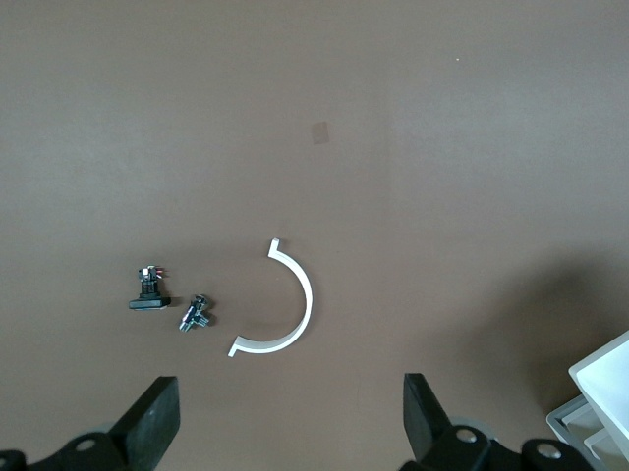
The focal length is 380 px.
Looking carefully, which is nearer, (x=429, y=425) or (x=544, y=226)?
(x=429, y=425)

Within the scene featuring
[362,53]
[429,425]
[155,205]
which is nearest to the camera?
[429,425]

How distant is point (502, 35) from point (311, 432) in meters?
0.654

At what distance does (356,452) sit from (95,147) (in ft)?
2.046

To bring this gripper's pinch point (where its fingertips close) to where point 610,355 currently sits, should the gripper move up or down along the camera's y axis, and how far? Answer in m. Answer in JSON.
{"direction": "down", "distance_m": 0.054}

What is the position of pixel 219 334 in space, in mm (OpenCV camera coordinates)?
(-152, 147, 592)

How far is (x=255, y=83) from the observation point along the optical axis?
533 mm

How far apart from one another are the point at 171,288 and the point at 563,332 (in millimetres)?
603

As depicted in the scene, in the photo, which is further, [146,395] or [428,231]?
[428,231]

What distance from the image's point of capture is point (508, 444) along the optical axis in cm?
60.8

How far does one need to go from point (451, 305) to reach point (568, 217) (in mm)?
211

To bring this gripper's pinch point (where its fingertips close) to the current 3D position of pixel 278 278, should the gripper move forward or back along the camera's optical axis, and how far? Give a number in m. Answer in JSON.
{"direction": "forward", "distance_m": 0.412}

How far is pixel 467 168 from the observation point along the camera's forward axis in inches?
21.38

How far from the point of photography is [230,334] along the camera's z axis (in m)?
0.592

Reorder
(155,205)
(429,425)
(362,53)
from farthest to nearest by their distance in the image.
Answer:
(155,205)
(362,53)
(429,425)

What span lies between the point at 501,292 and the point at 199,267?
1.503 ft

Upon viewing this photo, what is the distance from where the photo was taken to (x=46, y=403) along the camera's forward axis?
2.032 feet

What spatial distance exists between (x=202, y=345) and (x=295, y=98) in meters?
0.400

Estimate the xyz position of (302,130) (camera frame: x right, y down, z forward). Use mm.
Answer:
(-22, -155, 541)

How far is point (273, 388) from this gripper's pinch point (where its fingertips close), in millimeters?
477

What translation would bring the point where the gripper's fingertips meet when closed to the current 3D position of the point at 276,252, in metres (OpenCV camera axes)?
(-0.049, -0.043, 0.394)

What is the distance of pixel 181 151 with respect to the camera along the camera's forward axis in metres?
0.551

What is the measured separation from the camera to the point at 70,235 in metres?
0.575

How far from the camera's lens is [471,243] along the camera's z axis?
1.836 ft

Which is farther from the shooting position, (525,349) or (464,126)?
(525,349)

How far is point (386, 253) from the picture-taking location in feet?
1.856

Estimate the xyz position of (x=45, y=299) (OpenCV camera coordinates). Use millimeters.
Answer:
(-427, 94, 592)
